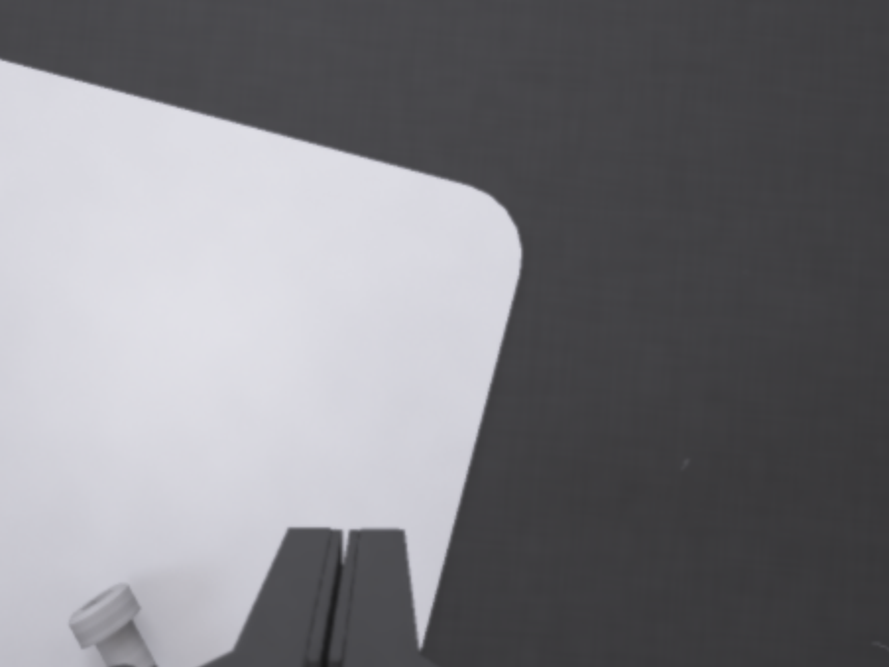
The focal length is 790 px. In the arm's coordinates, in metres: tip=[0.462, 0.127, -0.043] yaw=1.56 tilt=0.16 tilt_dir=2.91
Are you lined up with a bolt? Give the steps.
Bolt: at (115, 630)
Where the gripper would land: (351, 530)
Offset right in the image ≈ -0.044 m
Offset up in the image ≈ -0.015 m
Image right, in the arm's axes = (cos(yaw), sin(yaw)) = (cos(1.56), sin(1.56)) = (0.011, 1.000)
Image up, in the arm's axes = (-sin(yaw), cos(yaw)) = (-1.000, 0.011)
Move = offset right · image right + offset up · image up = -0.044 · (0.011, 1.000) + (-0.015) · (-1.000, 0.011) = (0.015, -0.044) m
Target = tip + move = (0.462, 0.127) + (0.015, -0.044) = (0.477, 0.083) m
Distance to move = √(0.015² + (-0.044)²) = 0.046 m
Lined up (within 0.02 m)? 0.046 ≥ 0.02, so no
